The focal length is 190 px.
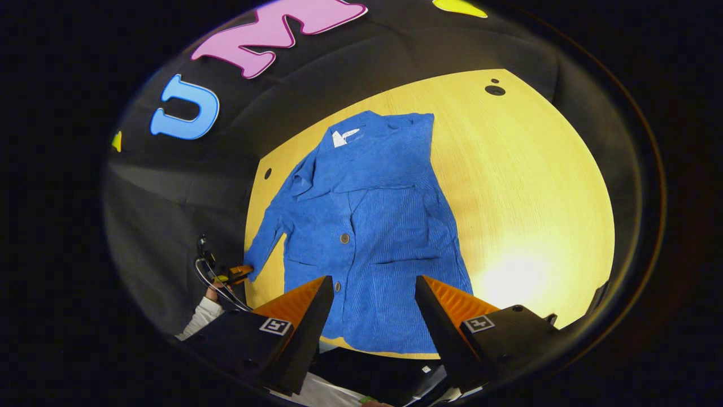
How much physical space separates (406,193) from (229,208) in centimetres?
94.3

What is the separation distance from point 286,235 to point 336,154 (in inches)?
11.78

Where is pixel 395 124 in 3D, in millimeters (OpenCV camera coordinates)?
(75, -219, 371)

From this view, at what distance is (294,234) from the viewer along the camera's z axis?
1.539 ft

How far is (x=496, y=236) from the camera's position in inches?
9.09

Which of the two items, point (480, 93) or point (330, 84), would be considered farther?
point (330, 84)

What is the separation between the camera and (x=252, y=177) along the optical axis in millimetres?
831

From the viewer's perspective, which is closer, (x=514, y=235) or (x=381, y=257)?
(x=514, y=235)

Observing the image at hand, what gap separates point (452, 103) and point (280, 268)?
2.283ft

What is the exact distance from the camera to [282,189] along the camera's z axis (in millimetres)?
551

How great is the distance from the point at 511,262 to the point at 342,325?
36.2cm

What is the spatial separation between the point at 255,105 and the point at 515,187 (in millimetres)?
692

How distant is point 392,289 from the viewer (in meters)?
0.290

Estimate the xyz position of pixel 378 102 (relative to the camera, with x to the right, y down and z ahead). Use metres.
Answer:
(0.047, -0.353, 0.448)

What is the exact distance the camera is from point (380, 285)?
30.2cm

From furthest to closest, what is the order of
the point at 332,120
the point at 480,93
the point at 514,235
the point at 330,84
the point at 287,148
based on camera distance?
the point at 287,148 → the point at 332,120 → the point at 330,84 → the point at 480,93 → the point at 514,235

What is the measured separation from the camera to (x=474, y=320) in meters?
0.061

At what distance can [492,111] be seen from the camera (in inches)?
10.50

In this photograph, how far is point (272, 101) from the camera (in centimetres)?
40.5

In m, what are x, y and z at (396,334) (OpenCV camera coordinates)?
(0.065, 0.272, 0.260)

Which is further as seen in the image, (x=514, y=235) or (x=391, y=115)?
(x=391, y=115)

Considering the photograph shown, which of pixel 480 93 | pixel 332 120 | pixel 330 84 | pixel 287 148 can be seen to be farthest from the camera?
pixel 287 148

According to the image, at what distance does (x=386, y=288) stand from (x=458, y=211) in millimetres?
199
